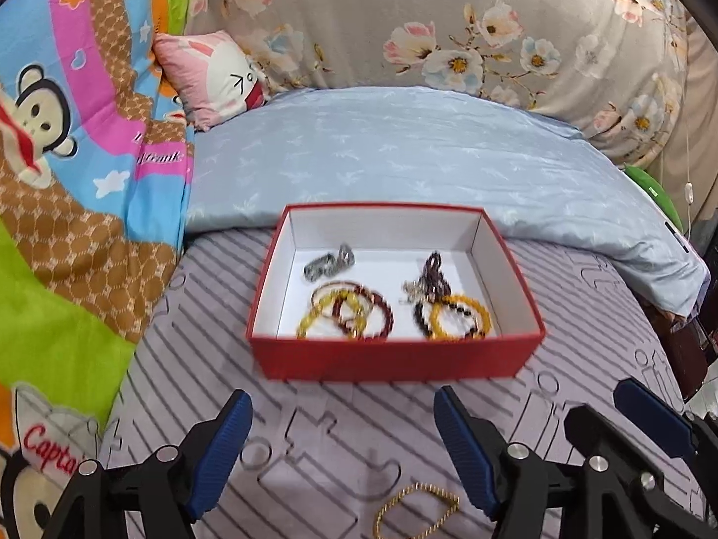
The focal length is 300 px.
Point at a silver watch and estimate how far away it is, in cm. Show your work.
Location: (329, 264)
Edge pixels: (304, 278), (352, 252)
Span in the image = √((352 − 304)² + (278 − 252)²) = 55 px
Physical span ≈ 6.2 cm
Depth = focal length × physical span ÷ span in the image = 300 × 6.2 ÷ 55 = 33.8 cm
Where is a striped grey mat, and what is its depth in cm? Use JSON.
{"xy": [290, 483], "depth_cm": 19.5}
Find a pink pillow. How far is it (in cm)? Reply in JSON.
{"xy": [212, 81], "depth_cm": 60.1}
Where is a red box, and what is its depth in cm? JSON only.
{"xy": [392, 363], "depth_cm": 22.1}
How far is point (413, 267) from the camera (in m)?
0.34
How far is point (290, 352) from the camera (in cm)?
21.6
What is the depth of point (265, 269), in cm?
25.4
